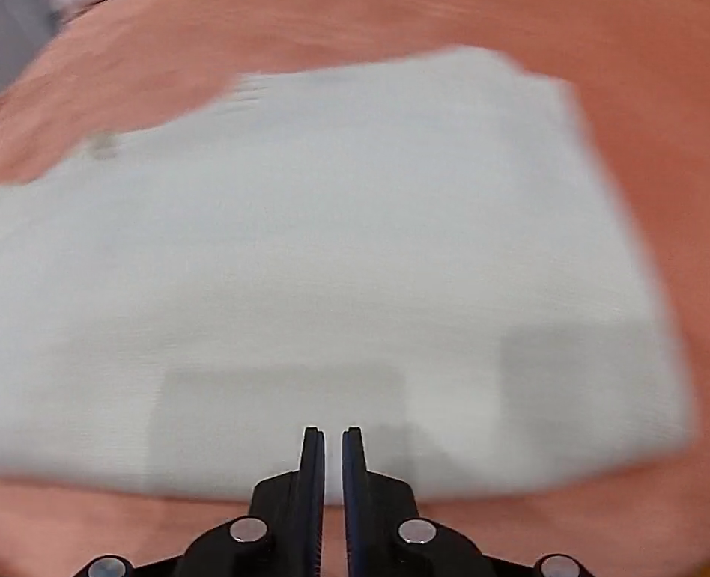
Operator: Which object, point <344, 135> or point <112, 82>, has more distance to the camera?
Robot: point <112, 82>
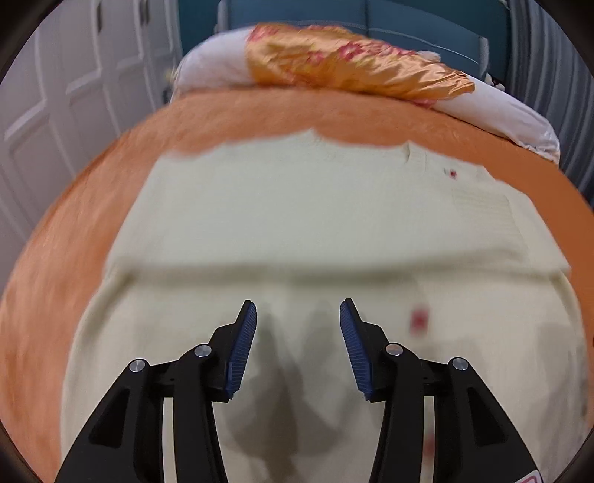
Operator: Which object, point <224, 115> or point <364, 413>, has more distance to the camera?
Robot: point <224, 115>
